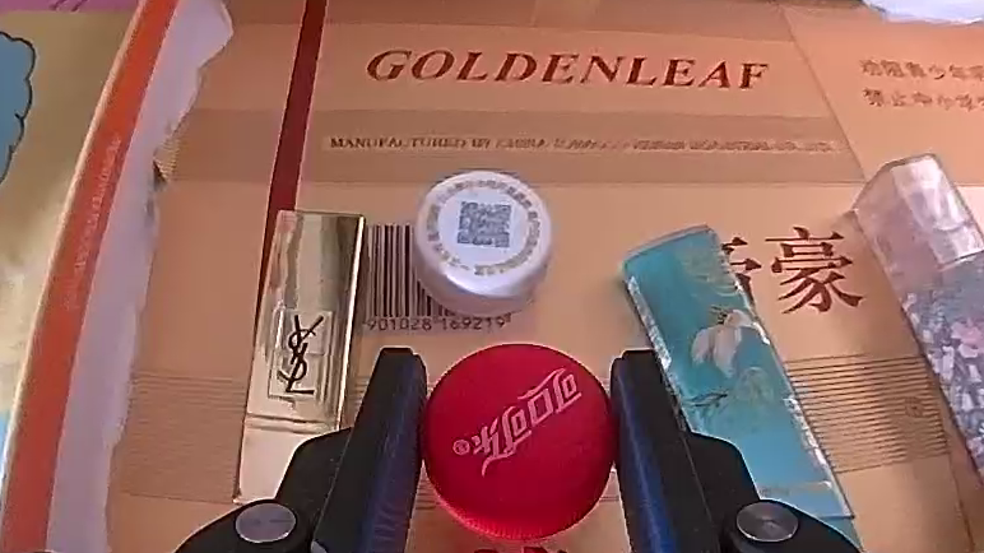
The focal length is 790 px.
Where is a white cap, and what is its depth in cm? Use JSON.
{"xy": [484, 223], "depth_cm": 16.1}
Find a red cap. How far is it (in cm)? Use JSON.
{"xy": [520, 437], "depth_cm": 10.9}
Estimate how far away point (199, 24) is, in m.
0.21
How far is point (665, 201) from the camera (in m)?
0.19
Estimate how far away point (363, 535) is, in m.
0.08
